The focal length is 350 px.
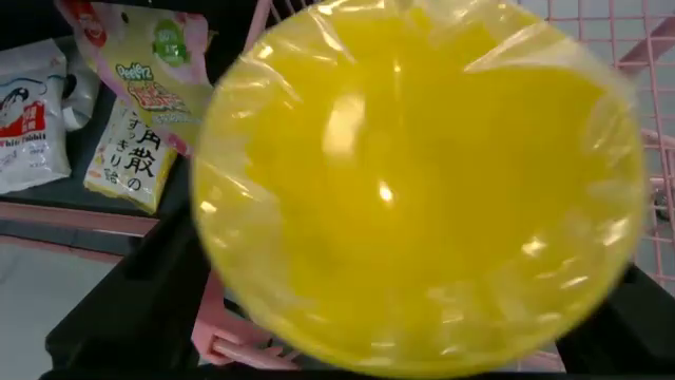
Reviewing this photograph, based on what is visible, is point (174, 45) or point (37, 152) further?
point (37, 152)

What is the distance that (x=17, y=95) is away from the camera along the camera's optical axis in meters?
0.515

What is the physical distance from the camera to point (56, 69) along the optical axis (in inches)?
20.24

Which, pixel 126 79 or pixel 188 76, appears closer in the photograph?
pixel 188 76

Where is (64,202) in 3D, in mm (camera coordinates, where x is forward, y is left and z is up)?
(489, 383, -13)

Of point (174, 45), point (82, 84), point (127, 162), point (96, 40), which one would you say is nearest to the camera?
point (174, 45)

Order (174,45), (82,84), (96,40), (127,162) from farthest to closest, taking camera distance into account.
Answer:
(82,84)
(127,162)
(96,40)
(174,45)

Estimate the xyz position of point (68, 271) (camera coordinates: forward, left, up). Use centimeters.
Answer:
(106.4, 82.2, -24.4)

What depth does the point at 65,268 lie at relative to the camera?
1.070m

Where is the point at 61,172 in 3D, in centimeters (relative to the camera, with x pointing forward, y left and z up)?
(49.5, 39.2, 2.9)

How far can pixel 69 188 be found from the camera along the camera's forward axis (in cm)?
49.3

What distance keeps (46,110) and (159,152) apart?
210 millimetres

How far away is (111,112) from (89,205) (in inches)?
5.81

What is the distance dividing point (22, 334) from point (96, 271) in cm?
30.7

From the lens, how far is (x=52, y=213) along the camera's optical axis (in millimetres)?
512

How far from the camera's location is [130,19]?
0.896 ft

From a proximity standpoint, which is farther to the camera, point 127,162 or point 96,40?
point 127,162

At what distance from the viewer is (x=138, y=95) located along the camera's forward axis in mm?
333

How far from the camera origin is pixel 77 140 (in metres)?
0.521

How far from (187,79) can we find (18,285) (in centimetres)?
128.8

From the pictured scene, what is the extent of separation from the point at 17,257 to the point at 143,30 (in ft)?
4.230

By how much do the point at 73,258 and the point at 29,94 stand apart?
75.5 cm

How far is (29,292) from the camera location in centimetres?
109.1
